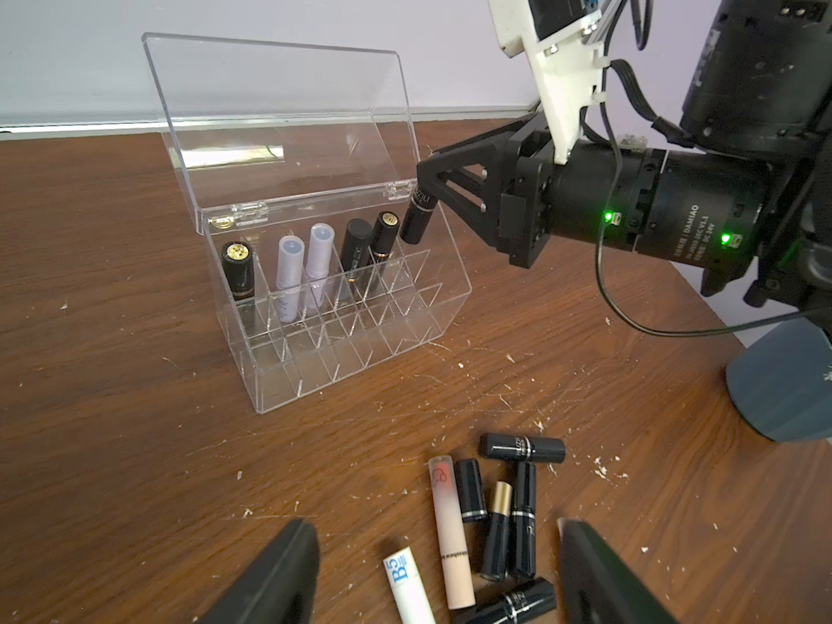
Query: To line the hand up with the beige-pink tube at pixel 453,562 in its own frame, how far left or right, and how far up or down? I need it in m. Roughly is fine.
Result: The alignment correction needed for the beige-pink tube at pixel 453,562 in gripper coordinates is 0.01 metres to the right and 0.17 metres down.
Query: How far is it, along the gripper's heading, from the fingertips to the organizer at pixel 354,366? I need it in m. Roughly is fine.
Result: For the fingertips to be even with the organizer at pixel 354,366, the arm must advance 0.20 metres.
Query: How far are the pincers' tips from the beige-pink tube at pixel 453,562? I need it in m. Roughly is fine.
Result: From the fingertips, the distance to the beige-pink tube at pixel 453,562 comes to 0.20 metres.
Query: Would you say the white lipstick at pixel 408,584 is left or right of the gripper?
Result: Horizontally, the white lipstick at pixel 408,584 is offset from the gripper to the left.
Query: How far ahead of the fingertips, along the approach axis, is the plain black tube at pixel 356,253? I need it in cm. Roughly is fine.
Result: The axial distance from the jaws to the plain black tube at pixel 356,253 is 23 centimetres.
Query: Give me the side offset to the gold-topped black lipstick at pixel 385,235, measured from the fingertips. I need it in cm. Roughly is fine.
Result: For the fingers to line up with the gold-topped black lipstick at pixel 385,235, the hand should shift 4 centimetres to the left.
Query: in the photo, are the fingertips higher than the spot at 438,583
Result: Yes.
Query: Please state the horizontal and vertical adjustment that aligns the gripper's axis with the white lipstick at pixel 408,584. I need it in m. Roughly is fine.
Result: In the end effector's frame, pointing the fingers straight at the white lipstick at pixel 408,584 calls for a shift of 0.02 metres to the left and 0.17 metres down.
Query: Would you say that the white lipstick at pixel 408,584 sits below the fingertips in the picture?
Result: Yes.
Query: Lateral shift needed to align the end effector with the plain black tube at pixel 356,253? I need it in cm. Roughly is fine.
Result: Taken left-right from the claw, the plain black tube at pixel 356,253 is located 6 centimetres to the left.
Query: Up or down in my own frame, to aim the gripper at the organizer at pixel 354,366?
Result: In the gripper's frame, the vertical direction toward the organizer at pixel 354,366 is down.
